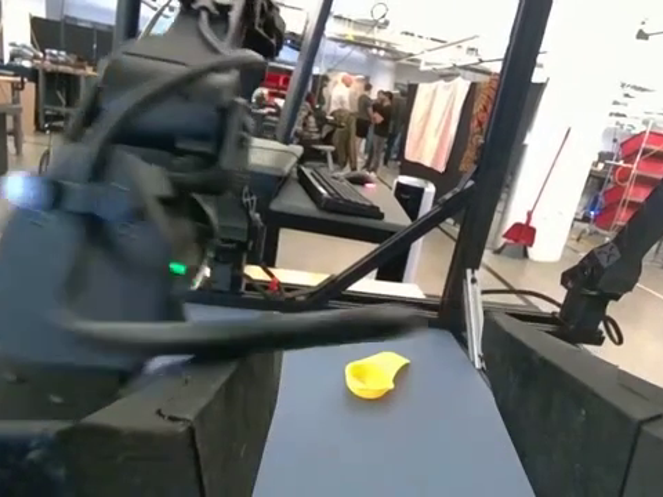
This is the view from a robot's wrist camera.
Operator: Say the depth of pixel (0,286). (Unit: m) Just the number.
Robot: 0.154
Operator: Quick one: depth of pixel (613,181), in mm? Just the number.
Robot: 4690
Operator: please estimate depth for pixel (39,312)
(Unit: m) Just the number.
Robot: 0.153
